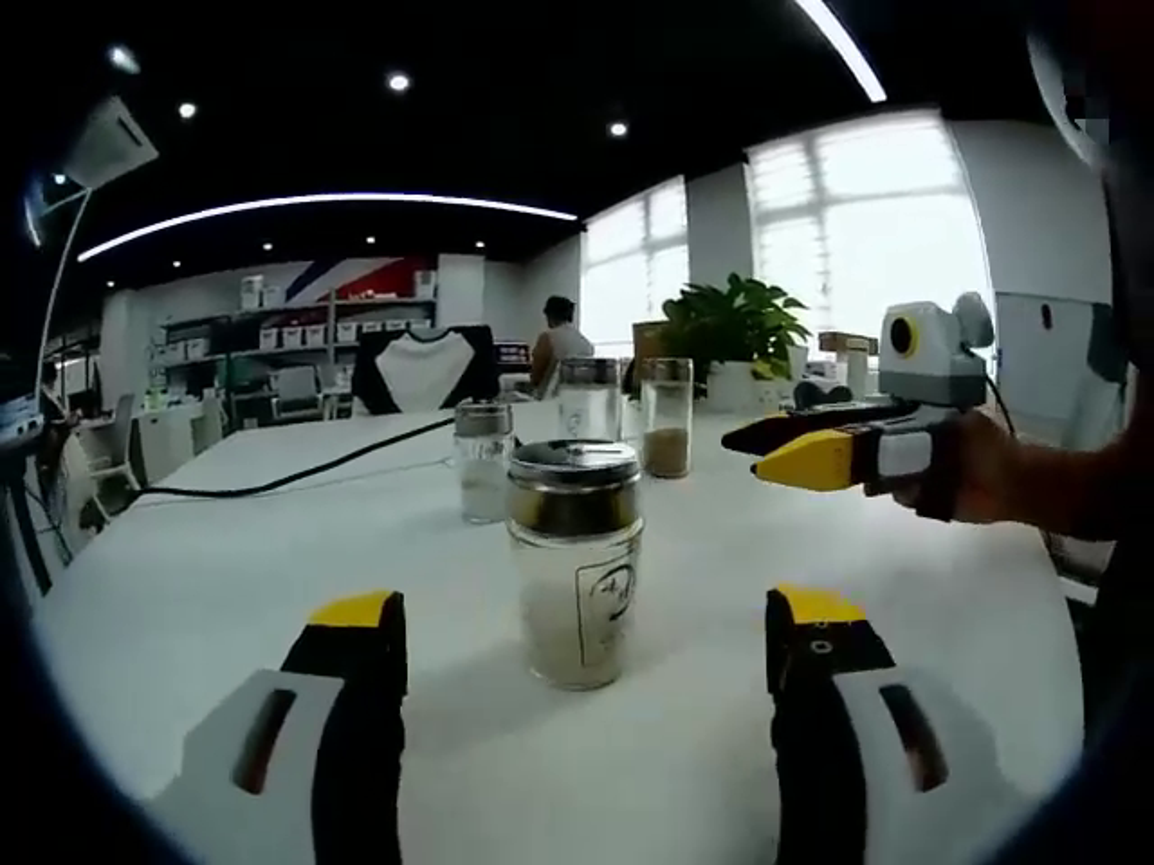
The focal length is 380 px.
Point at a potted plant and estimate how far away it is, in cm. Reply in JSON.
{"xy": [731, 325], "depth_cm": 87.5}
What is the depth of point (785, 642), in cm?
7.7
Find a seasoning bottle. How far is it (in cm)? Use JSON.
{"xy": [574, 570], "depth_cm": 10.6}
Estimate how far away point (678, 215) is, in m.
2.964
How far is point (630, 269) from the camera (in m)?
3.601
